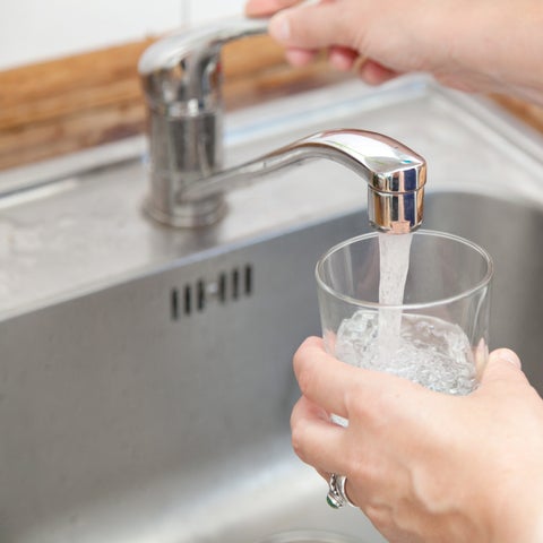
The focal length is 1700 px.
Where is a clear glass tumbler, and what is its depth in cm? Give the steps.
Position in the image: (415, 316)
Endpoints: (316, 270), (485, 338)
Apparent size = √((485 - 316)² + (338 - 270)²) = 182 px
Physical size ≈ 8.4 cm
Depth = focal length · physical size / apparent size = 1700 · 8.4 / 182 = 78.5 cm
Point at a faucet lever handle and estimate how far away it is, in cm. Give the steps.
Position in the image: (191, 66)
Endpoints: (149, 102), (267, 19)
Apparent size = √((267 - 149)² + (102 - 19)²) = 144 px
Physical size ≈ 7.9 cm
Depth = focal length · physical size / apparent size = 1700 · 7.9 / 144 = 93.3 cm
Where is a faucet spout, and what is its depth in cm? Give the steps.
Position in the image: (203, 140)
Endpoints: (148, 104), (422, 201)
Apparent size = √((422 - 148)² + (201 - 104)²) = 291 px
Physical size ≈ 16.1 cm
Depth = focal length · physical size / apparent size = 1700 · 16.1 / 291 = 94.1 cm
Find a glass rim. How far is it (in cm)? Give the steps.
Position in the image: (405, 307)
Endpoints: (315, 275), (493, 270)
Apparent size = √((493 - 315)² + (275 - 270)²) = 178 px
Physical size ≈ 8.1 cm
Depth = focal length · physical size / apparent size = 1700 · 8.1 / 178 = 77.4 cm
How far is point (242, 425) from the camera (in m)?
1.052
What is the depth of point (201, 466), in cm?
103.8
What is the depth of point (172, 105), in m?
0.950
